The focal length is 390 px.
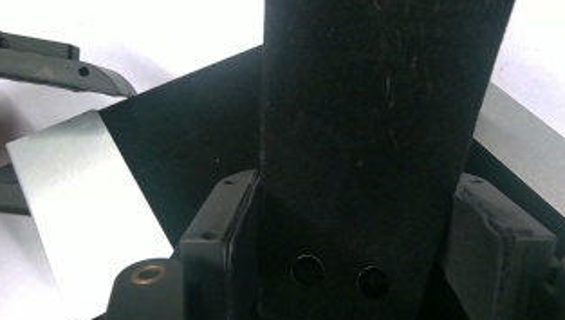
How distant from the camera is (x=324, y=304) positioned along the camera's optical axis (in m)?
0.09

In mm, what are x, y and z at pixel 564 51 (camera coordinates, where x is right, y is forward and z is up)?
(112, 148, 43)

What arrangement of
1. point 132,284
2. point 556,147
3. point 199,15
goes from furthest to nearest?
point 199,15
point 556,147
point 132,284

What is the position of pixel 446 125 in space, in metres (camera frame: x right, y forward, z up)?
(0.032, 0.074, 0.007)

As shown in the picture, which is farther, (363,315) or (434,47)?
(363,315)

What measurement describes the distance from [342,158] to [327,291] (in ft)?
0.11

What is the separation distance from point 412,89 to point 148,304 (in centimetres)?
5.7

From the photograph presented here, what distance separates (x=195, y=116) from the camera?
0.516ft

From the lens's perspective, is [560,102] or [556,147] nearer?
[556,147]

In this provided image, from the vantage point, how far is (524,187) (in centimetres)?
10.9

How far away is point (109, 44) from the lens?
23.4 centimetres

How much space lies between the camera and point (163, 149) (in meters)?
0.15

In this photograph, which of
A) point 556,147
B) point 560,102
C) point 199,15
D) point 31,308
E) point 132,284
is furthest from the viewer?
point 199,15

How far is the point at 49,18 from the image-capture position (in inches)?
10.29

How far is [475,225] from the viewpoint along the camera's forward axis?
0.238ft

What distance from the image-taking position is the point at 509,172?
0.11 metres

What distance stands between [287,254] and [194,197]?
0.05m

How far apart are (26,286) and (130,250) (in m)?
0.10

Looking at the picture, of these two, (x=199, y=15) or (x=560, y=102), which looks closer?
(x=560, y=102)

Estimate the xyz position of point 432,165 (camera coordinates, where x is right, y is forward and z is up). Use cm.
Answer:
(3.0, 7.7, -0.1)

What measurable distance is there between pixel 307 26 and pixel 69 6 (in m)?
0.24

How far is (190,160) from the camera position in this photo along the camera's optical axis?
14.4 centimetres

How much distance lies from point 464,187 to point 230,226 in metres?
0.05
